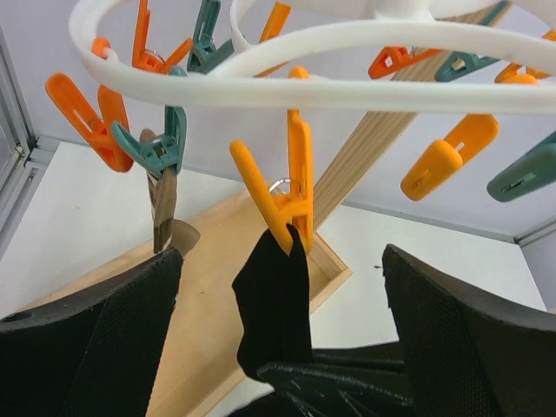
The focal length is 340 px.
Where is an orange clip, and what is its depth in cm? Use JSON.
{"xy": [446, 155], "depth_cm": 14.1}
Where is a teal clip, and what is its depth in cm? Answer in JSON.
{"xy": [532, 173], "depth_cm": 15.7}
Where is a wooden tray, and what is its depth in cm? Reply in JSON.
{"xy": [200, 369], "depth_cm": 47.6}
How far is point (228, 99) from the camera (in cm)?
11.7
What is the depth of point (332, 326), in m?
0.592
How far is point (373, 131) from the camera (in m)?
0.412
